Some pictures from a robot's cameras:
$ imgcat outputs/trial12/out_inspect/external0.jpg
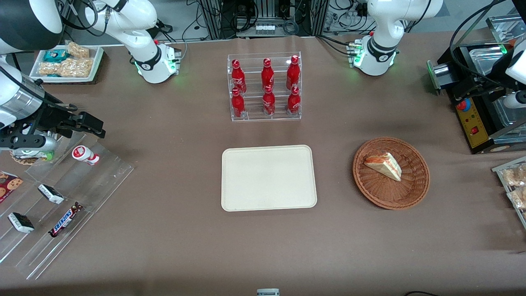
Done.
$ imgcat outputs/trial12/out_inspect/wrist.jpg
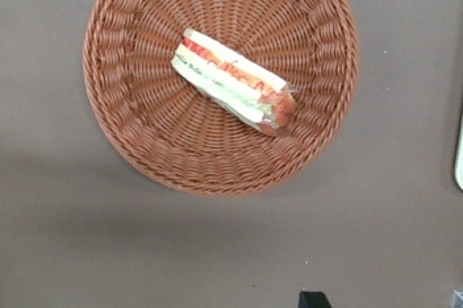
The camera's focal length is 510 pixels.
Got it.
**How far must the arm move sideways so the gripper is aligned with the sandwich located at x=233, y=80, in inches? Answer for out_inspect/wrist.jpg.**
2.3 in to the right

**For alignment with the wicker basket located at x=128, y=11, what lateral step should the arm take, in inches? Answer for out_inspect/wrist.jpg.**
2.1 in to the left

